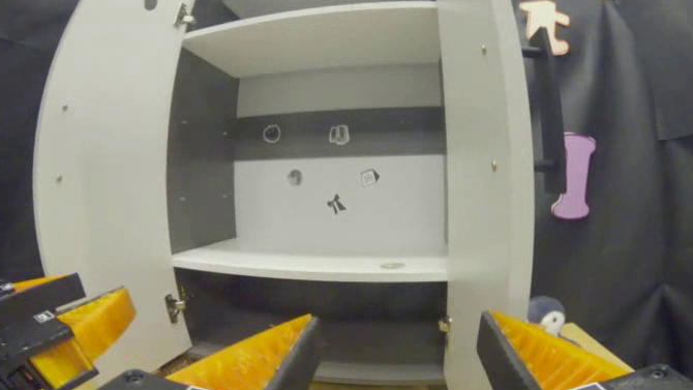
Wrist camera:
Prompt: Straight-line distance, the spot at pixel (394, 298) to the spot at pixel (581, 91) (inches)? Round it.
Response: I get 35 inches.

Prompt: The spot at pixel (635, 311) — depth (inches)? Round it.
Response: About 29 inches.

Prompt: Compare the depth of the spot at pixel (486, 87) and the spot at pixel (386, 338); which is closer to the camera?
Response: The spot at pixel (486, 87) is nearer.

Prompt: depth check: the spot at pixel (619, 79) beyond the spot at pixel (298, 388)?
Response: Yep.

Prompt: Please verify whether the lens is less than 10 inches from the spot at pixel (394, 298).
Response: Nope.

